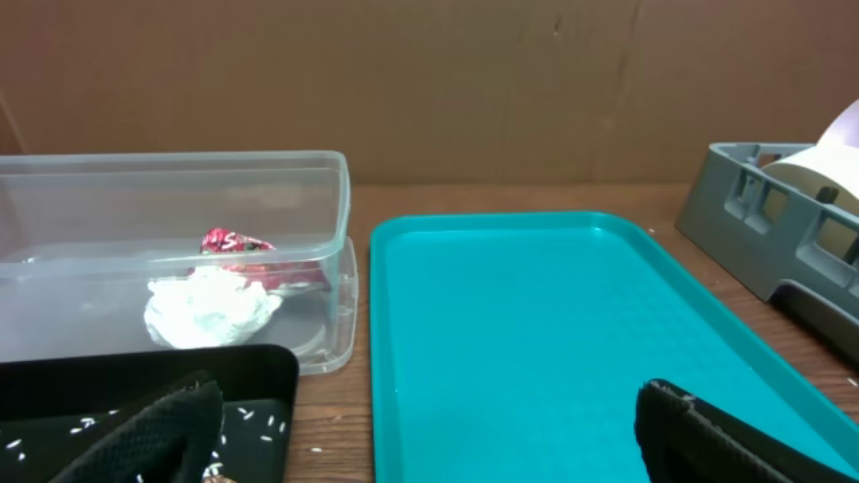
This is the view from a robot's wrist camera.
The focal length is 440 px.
Estimate the left/right move needed to align the gripper with the red wrapper. (in centimetres) Use signs: + is right. -8.6
gripper pushed 7 centimeters where it points... still short of the red wrapper? Write 1 for yes and 0 for no. 1
